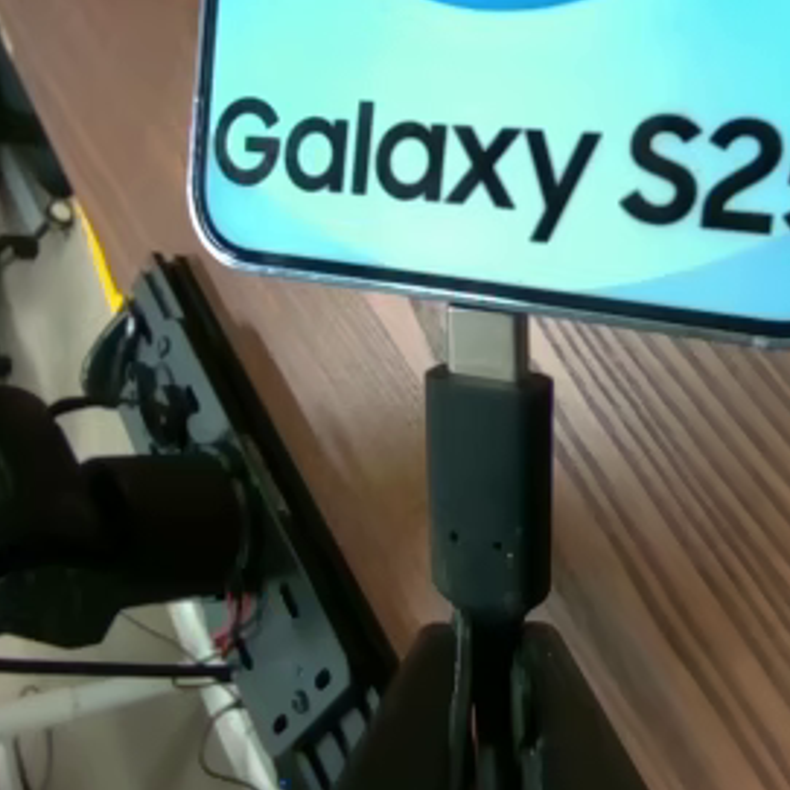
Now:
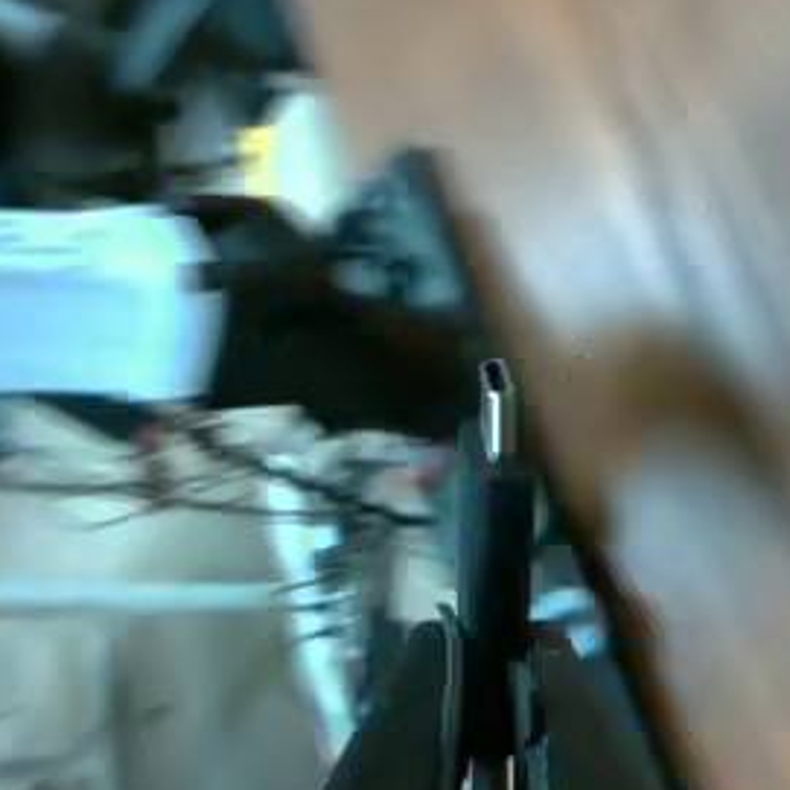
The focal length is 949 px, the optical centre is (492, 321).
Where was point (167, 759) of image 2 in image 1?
out of view
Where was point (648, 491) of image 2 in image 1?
hidden
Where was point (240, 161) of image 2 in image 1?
[58, 228]
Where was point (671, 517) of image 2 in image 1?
hidden
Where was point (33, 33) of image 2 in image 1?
out of view
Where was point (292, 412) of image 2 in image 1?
[30, 632]
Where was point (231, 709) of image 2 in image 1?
out of view
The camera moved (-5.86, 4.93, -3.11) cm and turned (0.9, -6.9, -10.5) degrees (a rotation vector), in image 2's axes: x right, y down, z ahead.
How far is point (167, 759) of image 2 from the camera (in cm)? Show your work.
In image 1: out of view, so can't triangulate
Estimated depth ≈ 198.0 cm
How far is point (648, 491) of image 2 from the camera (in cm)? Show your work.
In image 1: hidden, so can't triangulate
Estimated depth ≈ 39.5 cm
